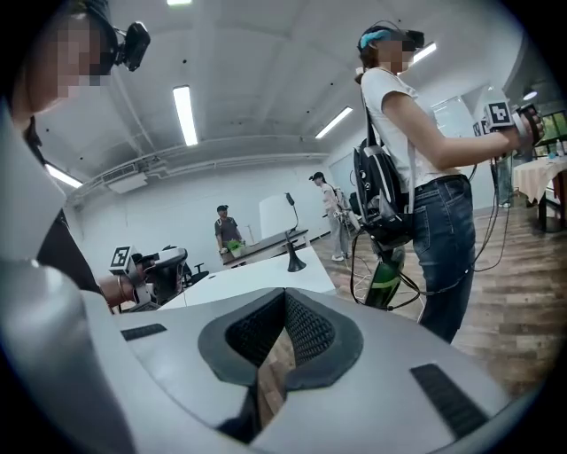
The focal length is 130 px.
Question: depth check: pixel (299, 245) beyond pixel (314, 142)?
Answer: No.

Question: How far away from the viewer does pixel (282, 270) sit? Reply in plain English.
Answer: It's about 0.72 m away.

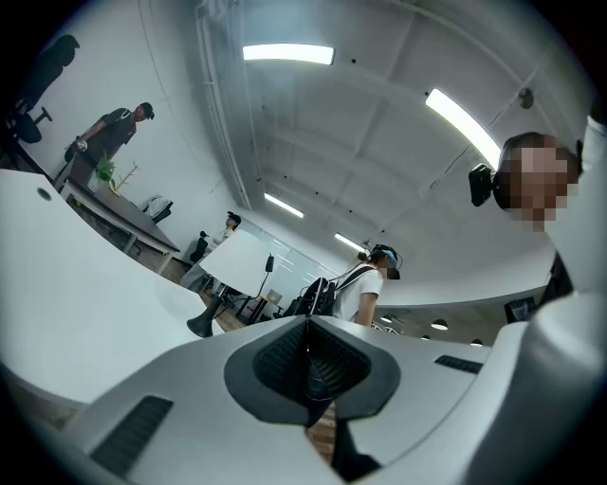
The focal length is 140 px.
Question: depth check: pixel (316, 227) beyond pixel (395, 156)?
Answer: Yes.

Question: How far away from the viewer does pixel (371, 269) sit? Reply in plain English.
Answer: It's about 0.74 m away.

